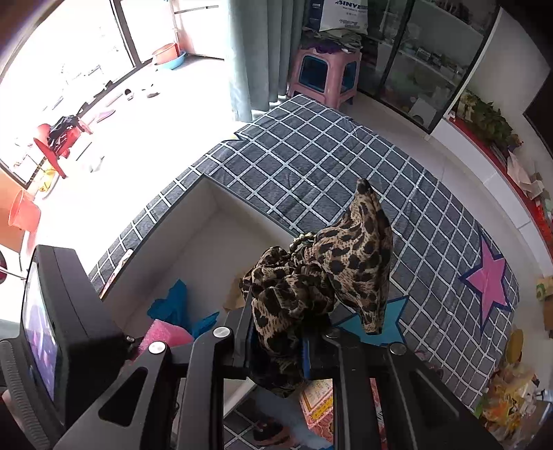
[INFO] leopard-print cloth in frame: True
[INFO] box pixel: (204,235)
[INFO] d(the grey checked mat at pixel (311,155), the surface at (293,173)): 5 centimetres
[INFO] Euclidean distance the pink stool at pixel (325,72) to the surface at (323,326): 130 centimetres
[INFO] the surface at (452,152) depth estimate: 104 centimetres
